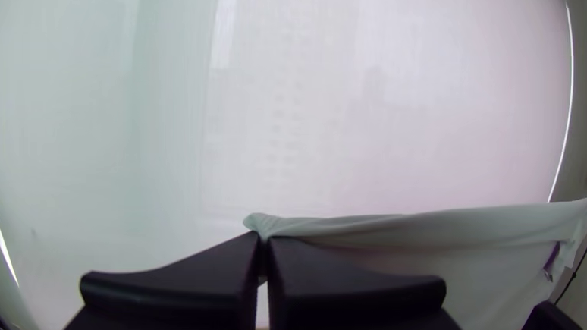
What is the direct line distance between the pale blind seen at [280, 96] and pixel [184, 249]?
=> Around 31.1 centimetres.
Where along the depth axis is pixel [340, 81], counting from the camera?
=> Estimated at 38.5 centimetres.
Calculate the distance from pixel [340, 81] to pixel [202, 97].
=> approx 20.7 centimetres
Camera distance of the pale blind seen at [280, 96]?
=> It's roughly 37.8 centimetres from the lens.
What's the depth to pixel [129, 212]?
=> Close to 38.9 centimetres.
How far away does pixel [285, 92] sit from the point where this was shot?
=> I'd say 37.7 centimetres.
